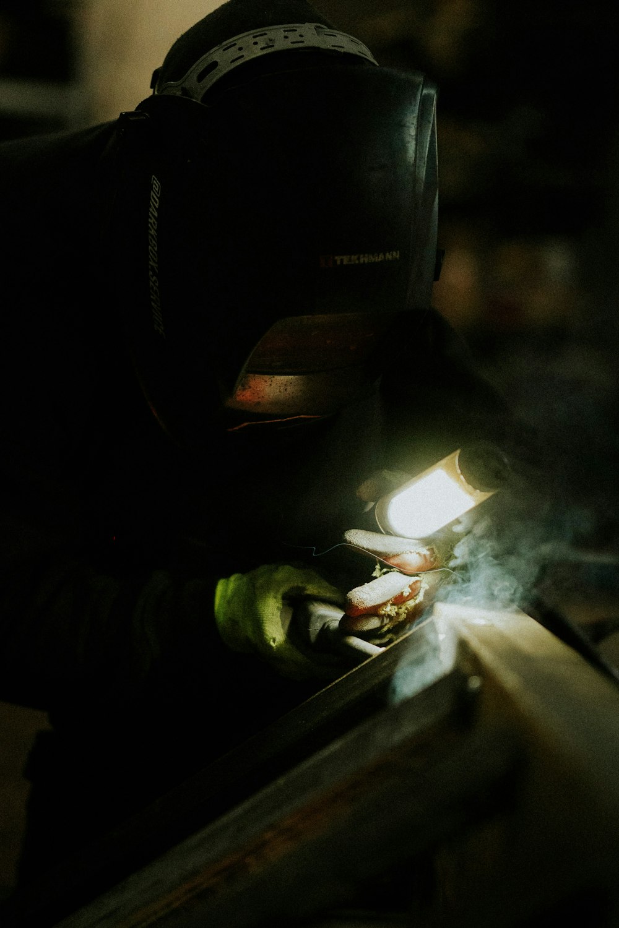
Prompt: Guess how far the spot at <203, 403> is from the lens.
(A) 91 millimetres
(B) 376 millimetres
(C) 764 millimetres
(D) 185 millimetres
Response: C

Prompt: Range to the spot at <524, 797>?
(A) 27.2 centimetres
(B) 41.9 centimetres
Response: B

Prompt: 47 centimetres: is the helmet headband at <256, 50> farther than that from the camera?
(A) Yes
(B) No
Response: A

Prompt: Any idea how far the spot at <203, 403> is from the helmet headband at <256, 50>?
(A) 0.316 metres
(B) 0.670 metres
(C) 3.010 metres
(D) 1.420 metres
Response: A

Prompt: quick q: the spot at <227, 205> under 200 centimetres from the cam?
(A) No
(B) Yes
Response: B

